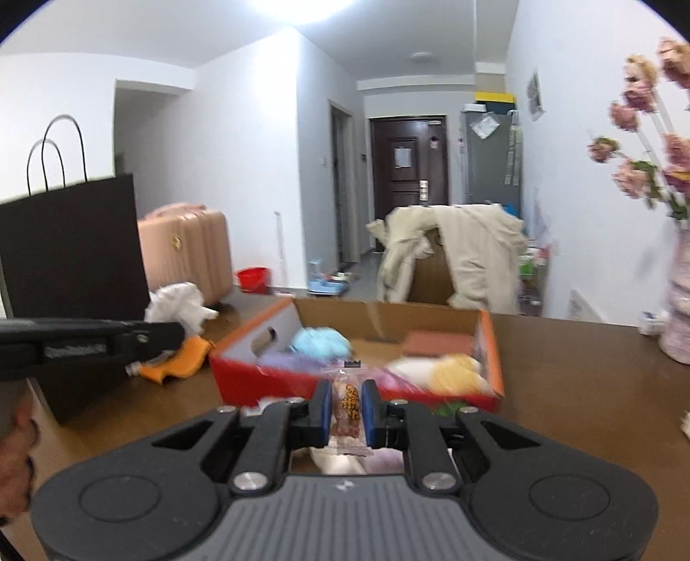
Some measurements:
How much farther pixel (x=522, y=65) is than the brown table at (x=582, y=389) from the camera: 1.308 m.
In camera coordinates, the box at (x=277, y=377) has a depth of 0.329 m.
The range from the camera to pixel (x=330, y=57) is 2.894 m.
